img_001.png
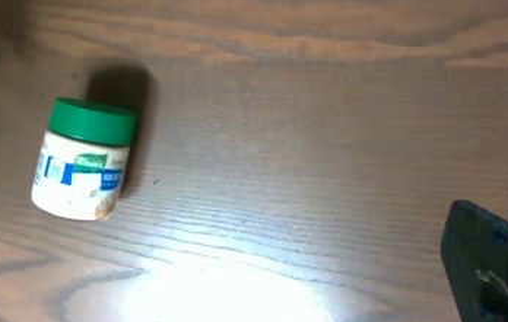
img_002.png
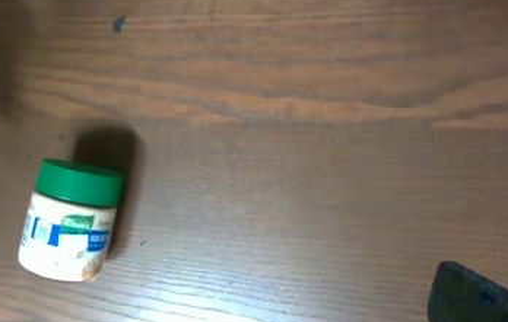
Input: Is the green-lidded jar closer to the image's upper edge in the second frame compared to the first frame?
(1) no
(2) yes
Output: 1
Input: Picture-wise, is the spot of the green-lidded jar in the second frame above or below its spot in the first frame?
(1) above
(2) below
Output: 2
